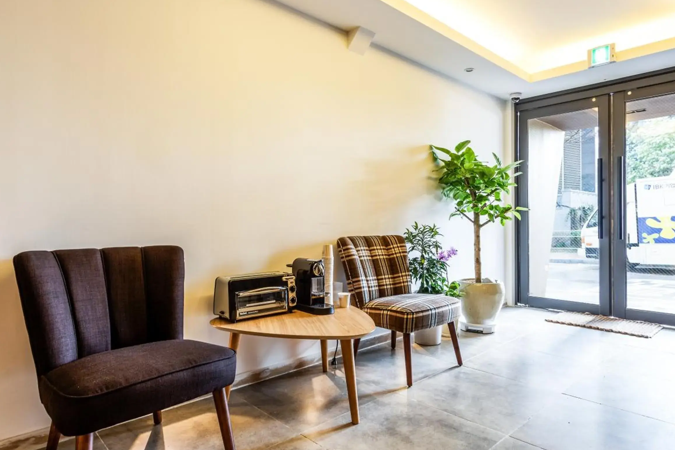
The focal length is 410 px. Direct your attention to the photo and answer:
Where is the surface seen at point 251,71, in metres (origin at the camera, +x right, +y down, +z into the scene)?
(-0.57, -1.02, 2.74)

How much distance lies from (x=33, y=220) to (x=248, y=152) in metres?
1.22

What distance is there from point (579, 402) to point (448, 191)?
2289 mm

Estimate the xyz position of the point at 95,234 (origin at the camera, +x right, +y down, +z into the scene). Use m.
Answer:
(-1.24, 0.05, 2.13)

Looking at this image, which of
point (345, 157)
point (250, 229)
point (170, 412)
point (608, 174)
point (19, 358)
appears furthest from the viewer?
point (608, 174)

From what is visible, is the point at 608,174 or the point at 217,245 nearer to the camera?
the point at 217,245

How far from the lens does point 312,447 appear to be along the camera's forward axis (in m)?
1.88

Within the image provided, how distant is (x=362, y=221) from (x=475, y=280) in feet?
4.57

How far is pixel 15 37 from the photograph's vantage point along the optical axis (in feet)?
6.36

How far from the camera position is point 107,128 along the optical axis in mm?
2177

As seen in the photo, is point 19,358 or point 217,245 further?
point 217,245

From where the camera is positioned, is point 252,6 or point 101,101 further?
point 252,6

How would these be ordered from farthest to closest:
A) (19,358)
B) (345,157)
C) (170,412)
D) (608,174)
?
1. (608,174)
2. (345,157)
3. (170,412)
4. (19,358)

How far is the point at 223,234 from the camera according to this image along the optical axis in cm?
258

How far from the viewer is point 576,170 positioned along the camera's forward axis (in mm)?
4590

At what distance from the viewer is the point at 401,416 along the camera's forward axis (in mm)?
2161

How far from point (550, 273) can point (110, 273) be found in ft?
15.1

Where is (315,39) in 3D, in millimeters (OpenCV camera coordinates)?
(-163, -1406, 3105)

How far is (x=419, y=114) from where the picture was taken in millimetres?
3930

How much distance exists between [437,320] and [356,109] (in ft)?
5.89

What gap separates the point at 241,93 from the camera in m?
2.68

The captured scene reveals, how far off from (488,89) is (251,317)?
3869mm

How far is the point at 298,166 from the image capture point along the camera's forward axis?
2962mm
